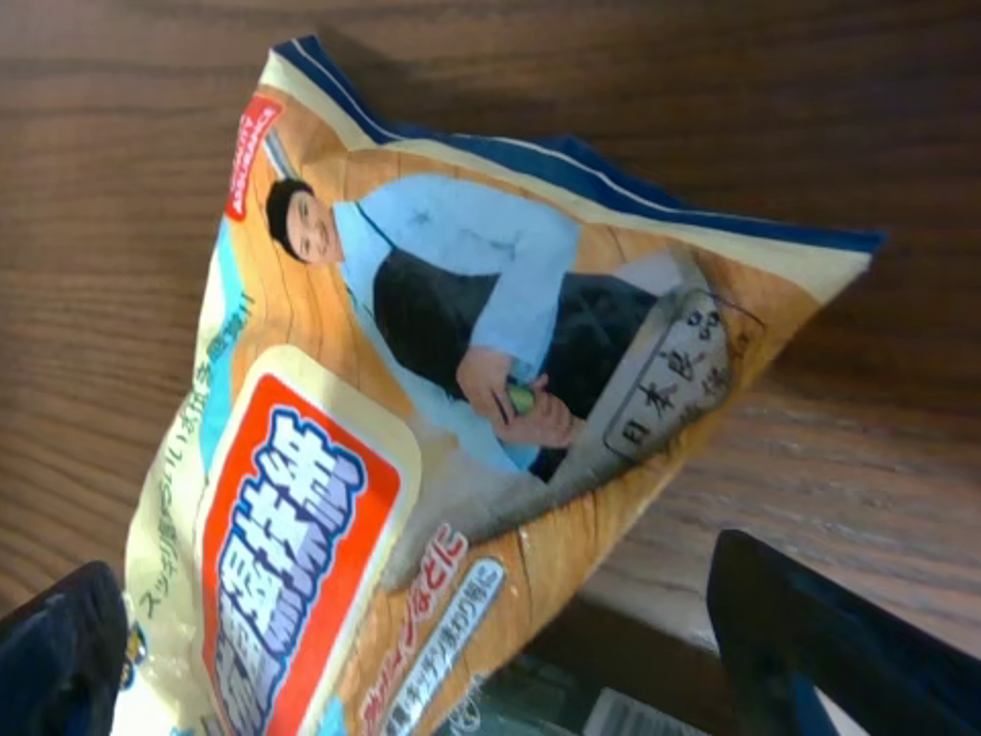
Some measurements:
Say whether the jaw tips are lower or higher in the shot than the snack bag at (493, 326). lower
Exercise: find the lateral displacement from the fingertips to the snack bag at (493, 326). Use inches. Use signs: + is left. -0.6
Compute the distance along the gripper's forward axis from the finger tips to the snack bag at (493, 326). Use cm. 2.8
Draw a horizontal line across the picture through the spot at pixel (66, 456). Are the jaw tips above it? no
